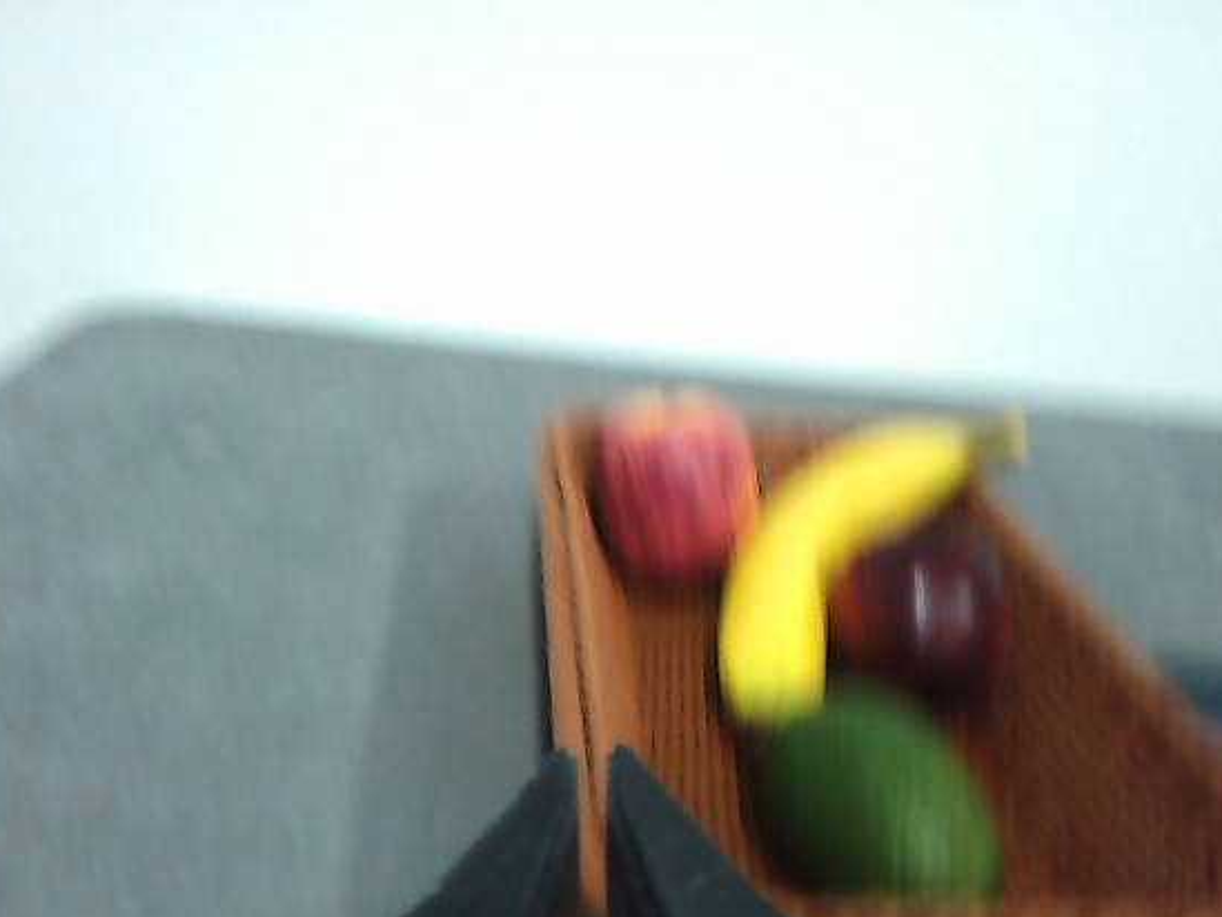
Tell me the distance between the avocado at (878, 795) and the brown wicker basket at (599, 668). A rough figure will do.
Answer: about 4in
Does the avocado at (878, 795) stretch wider than 1.2in? Yes or no?
Answer: yes
